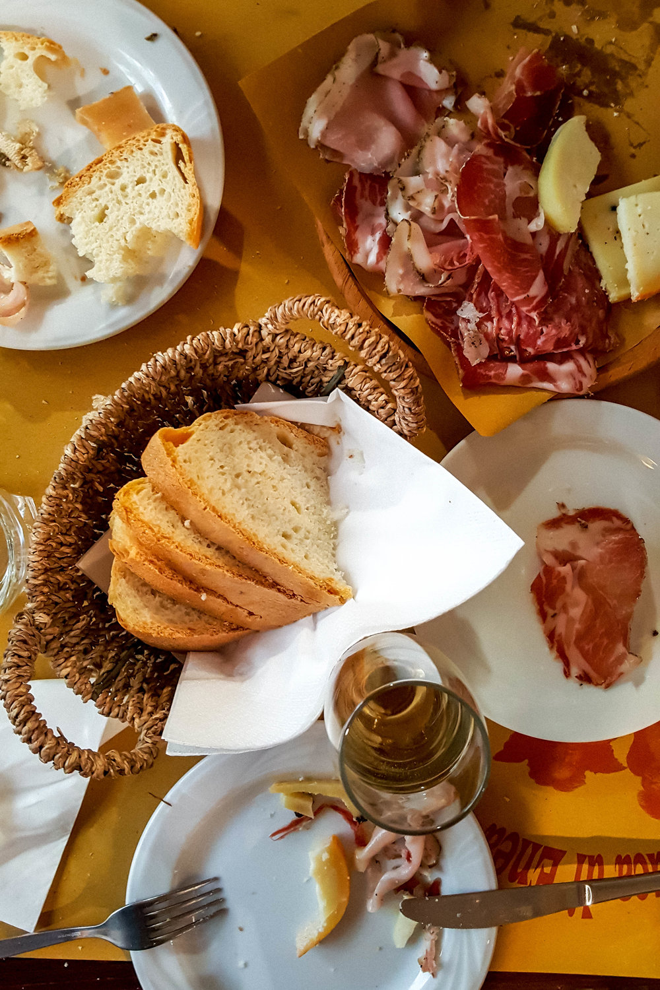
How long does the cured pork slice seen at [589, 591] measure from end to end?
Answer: I make the cured pork slice seen at [589, 591] about 4.7 inches.
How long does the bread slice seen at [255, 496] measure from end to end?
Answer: I make the bread slice seen at [255, 496] about 5.8 inches.
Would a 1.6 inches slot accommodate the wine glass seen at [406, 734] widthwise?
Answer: No.
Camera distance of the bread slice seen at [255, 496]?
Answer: That's 22.2 inches.
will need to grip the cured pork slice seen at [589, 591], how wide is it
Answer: Roughly 2.9 inches.
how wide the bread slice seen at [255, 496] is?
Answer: Maybe 3.4 inches.
